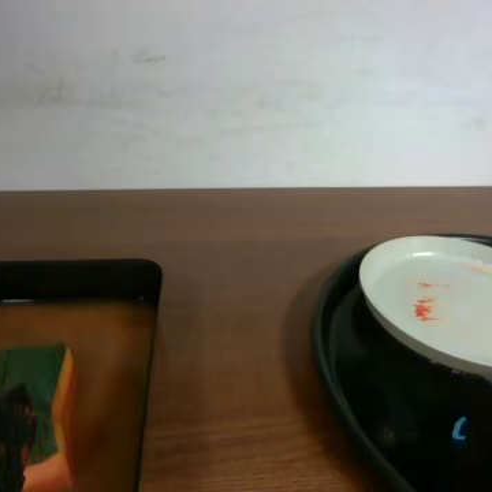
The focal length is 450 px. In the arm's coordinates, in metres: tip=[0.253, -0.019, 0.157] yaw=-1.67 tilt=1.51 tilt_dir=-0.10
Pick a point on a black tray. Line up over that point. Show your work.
Black tray: at (362, 369)
Where the gripper would land: below the image
Gap right in the image ≈ 0.089 m
Gap up in the image ≈ 0.177 m
Image right, in the arm's axes = (cos(yaw), sin(yaw)) = (cos(-1.67), sin(-1.67)) = (-0.099, -0.995)
Image up, in the arm's axes = (-sin(yaw), cos(yaw)) = (0.995, -0.099)
Move = gap right × image right + gap up × image up = 0.089 × (-0.099, -0.995) + 0.177 × (0.995, -0.099) = (0.167, -0.106) m
Goal = tip + move = (0.253, -0.019) + (0.167, -0.106) = (0.420, -0.125) m
Length of the move = √(0.167² + (-0.106)²) = 0.198 m
Lined up already (within 0.02 m)? 0.198 ≥ 0.02, so no
